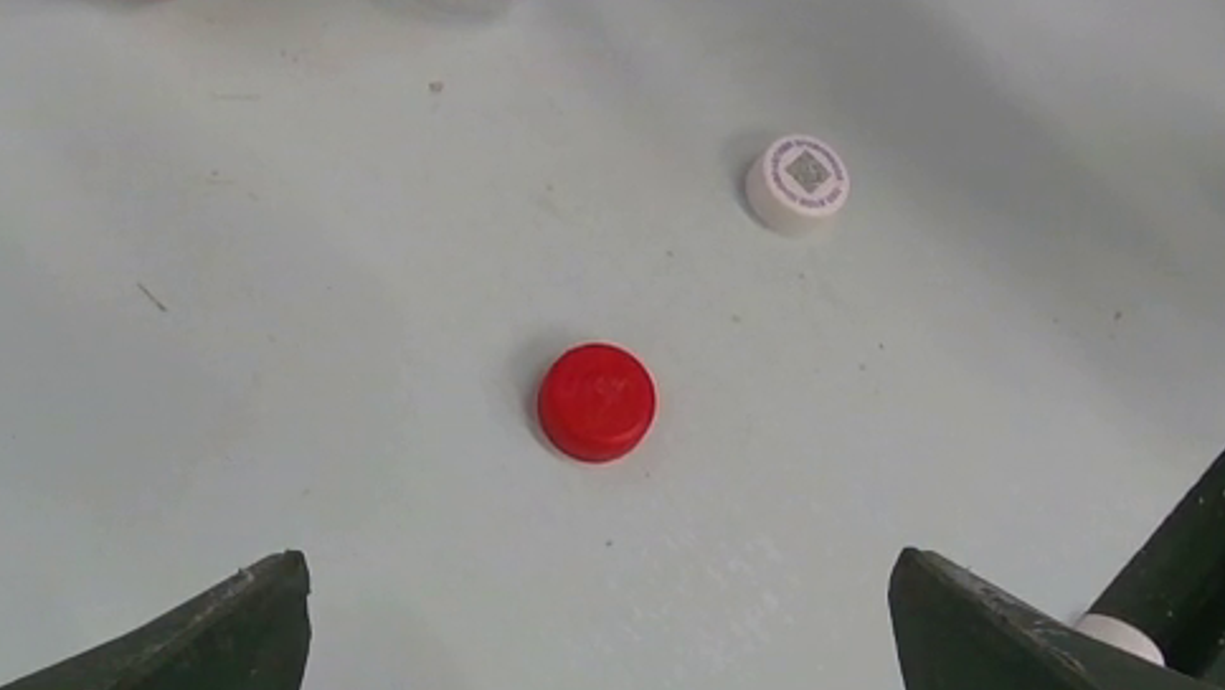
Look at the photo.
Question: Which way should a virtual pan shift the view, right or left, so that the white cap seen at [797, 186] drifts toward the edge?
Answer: left

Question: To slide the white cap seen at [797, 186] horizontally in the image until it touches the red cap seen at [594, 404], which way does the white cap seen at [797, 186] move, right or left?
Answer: left

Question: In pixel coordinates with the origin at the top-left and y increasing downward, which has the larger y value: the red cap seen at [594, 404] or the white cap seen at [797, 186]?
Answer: the red cap

